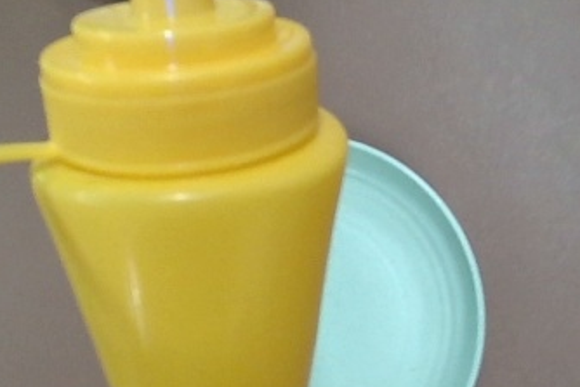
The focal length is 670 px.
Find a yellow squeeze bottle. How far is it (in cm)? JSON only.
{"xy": [188, 188], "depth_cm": 7.3}
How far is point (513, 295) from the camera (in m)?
0.353
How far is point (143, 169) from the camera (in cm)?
7.3
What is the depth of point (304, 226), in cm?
7.9
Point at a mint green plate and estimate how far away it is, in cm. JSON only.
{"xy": [403, 311], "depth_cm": 35.8}
